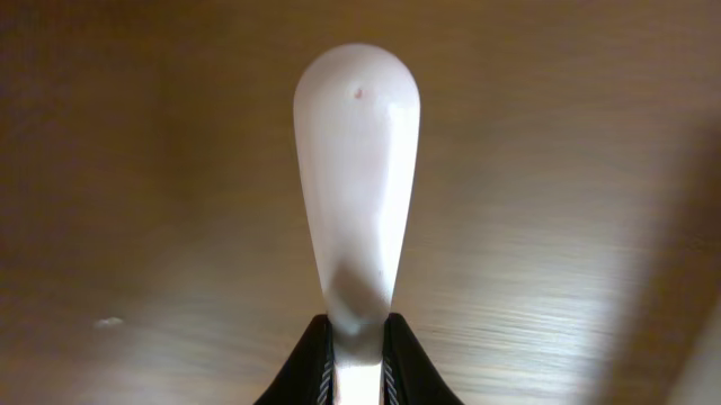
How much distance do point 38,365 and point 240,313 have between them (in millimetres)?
121

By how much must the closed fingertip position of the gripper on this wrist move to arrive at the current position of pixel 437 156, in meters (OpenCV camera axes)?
(0.036, -0.055, 0.075)

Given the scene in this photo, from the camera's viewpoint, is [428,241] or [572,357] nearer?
[428,241]

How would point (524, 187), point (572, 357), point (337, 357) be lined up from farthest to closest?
1. point (572, 357)
2. point (524, 187)
3. point (337, 357)

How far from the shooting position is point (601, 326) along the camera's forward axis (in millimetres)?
206

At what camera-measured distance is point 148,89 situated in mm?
157

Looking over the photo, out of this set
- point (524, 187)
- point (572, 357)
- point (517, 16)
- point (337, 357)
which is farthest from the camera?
point (572, 357)

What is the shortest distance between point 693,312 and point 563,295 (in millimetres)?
78

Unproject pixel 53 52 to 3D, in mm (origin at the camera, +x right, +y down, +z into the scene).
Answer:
(-129, -63, 151)

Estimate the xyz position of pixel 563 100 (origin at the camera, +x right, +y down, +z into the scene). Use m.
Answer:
(0.091, -0.046, 0.164)

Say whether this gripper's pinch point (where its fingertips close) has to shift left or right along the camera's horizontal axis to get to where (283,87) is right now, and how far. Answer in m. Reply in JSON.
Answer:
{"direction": "left", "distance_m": 0.033}

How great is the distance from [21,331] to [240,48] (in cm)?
19.4

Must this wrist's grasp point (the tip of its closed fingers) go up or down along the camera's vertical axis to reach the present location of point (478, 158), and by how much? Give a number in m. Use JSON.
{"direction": "up", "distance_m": 0.055}

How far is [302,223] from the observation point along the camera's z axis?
0.180 m

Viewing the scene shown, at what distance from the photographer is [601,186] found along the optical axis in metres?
0.178

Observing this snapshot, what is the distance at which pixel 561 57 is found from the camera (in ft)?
0.517

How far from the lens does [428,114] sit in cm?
16.4

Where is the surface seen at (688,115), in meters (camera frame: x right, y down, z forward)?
(0.151, -0.041, 0.167)

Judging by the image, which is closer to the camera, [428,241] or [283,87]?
[283,87]

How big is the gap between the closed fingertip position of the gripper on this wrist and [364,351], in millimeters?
8

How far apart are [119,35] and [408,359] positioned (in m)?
0.168

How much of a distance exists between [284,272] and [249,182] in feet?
0.164

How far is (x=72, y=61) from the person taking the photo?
0.152m

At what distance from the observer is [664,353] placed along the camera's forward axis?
0.701 feet

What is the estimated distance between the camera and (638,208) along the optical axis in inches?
7.17

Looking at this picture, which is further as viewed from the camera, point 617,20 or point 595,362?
point 595,362

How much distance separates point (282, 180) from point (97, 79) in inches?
3.49
